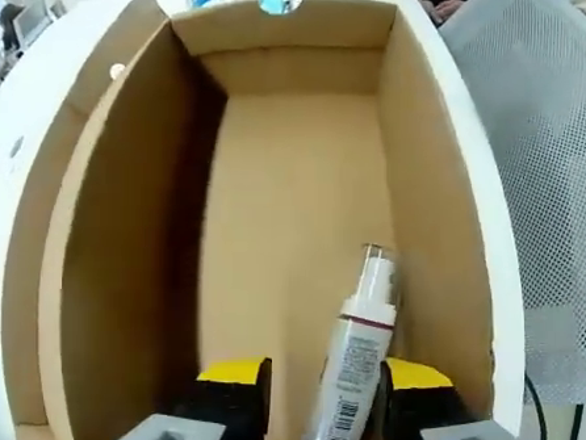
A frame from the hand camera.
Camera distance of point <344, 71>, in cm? 19.1 centimetres
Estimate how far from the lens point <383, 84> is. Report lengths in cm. 18.4 centimetres
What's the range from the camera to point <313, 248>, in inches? 6.6 inches
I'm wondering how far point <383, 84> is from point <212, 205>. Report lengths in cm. 15.2 centimetres
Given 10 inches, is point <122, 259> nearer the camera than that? Yes
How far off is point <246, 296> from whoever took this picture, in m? 0.161 metres
